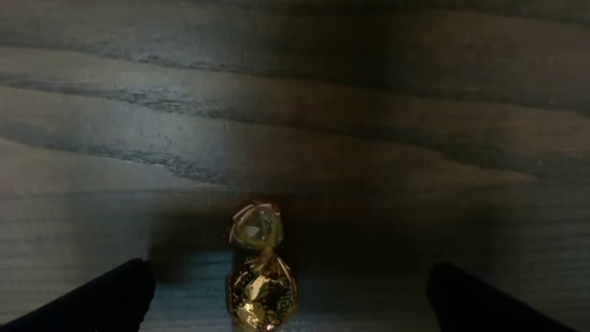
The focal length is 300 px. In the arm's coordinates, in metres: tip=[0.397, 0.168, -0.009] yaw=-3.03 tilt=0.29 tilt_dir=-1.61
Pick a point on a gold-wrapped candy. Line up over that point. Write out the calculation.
Gold-wrapped candy: at (261, 288)
Where the gripper would land: (294, 261)
Error right in the image: about -0.010 m
Error up in the image: about -0.003 m
Image right, in the arm's axes = (cos(yaw), sin(yaw)) = (cos(-3.03), sin(-3.03)) = (-0.994, -0.111)
Image up, in the arm's axes = (-sin(yaw), cos(yaw)) = (0.111, -0.994)
Move = error right * image right + error up * image up = -0.010 * (-0.994, -0.111) + (-0.003) * (0.111, -0.994) = (0.010, 0.004) m
New position = tip + move = (0.397, 0.168) + (0.010, 0.004) = (0.407, 0.172) m
Length of the move = sqrt(0.010^2 + 0.004^2) = 0.011 m
Lined up before the move (within 0.02 m)? 0.011 < 0.02, so yes
